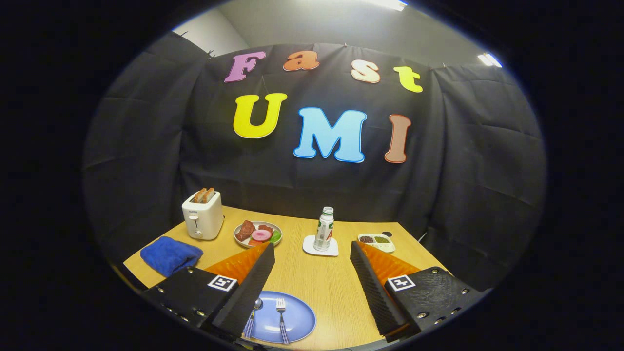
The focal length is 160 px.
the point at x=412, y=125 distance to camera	667 millimetres
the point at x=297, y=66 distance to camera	619 millimetres
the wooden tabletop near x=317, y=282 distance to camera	351 millimetres
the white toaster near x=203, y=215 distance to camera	400 millimetres
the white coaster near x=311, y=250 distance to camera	509 millimetres
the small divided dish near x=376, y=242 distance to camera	594 millimetres
